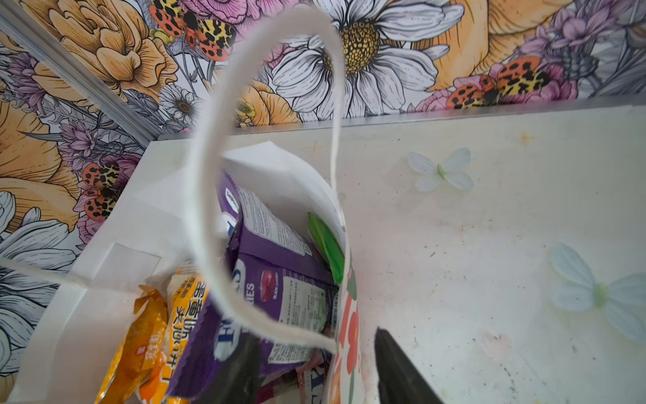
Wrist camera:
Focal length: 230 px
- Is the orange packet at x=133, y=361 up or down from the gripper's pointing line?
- down
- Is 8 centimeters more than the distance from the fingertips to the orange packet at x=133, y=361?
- no
